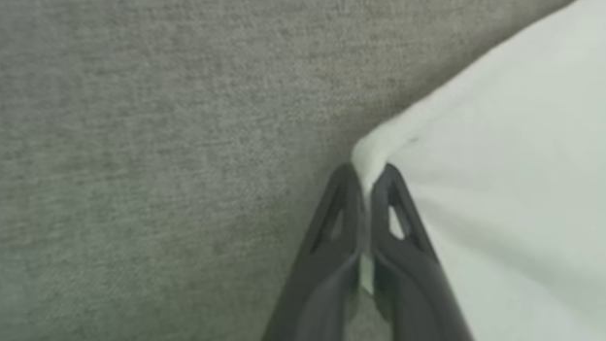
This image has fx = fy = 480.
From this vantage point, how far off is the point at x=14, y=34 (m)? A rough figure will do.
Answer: Estimated at 0.09 m.
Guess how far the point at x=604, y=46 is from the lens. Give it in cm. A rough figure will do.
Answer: Maybe 11 cm.
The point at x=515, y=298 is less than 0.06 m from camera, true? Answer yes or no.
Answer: no
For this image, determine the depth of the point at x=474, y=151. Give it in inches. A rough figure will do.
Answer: 4 in from the camera.
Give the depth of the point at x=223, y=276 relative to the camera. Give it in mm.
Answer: Depth: 103 mm.
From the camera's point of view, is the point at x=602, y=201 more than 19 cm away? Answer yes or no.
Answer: no
